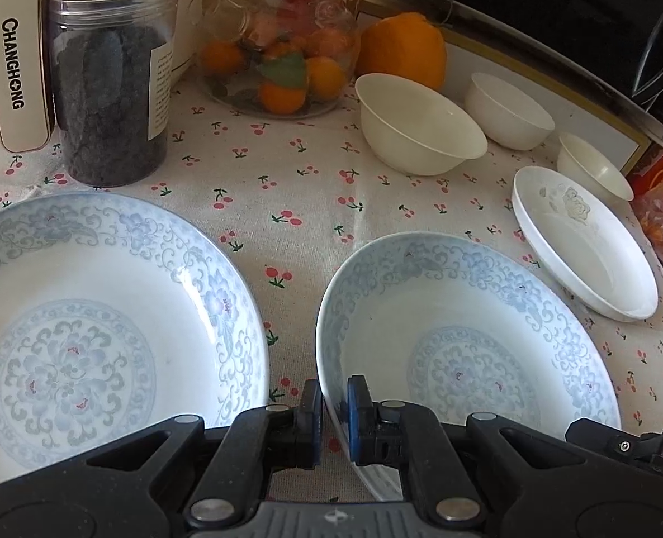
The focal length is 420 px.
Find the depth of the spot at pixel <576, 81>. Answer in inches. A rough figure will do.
The spot at pixel <576, 81> sits about 19 in away.

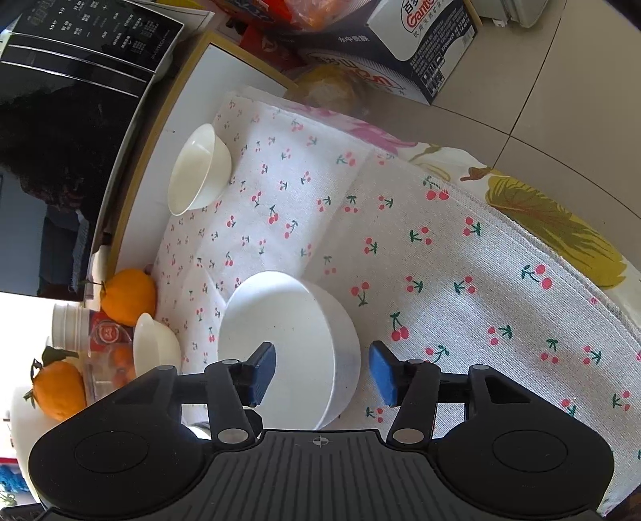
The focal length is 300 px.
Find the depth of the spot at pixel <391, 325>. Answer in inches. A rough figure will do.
The spot at pixel <391, 325> sits about 7 in away.

